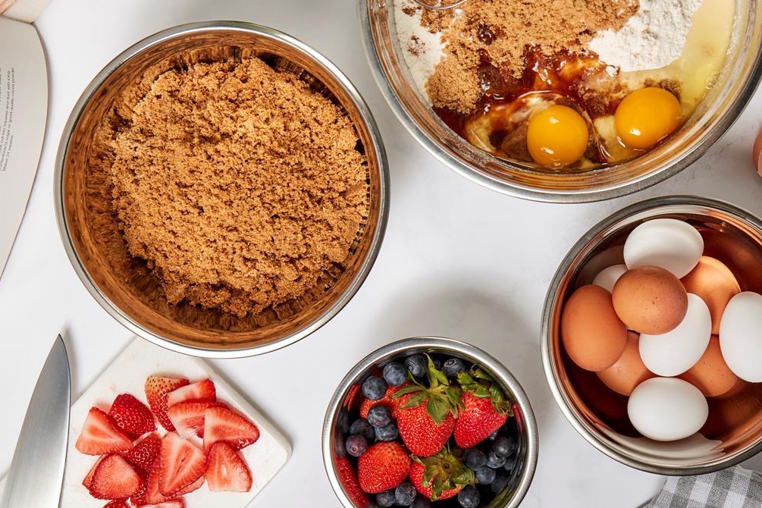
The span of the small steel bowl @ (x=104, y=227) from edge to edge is 201 millimetres.
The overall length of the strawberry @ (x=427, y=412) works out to 59 millimetres.
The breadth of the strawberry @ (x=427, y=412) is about 38 millimetres.
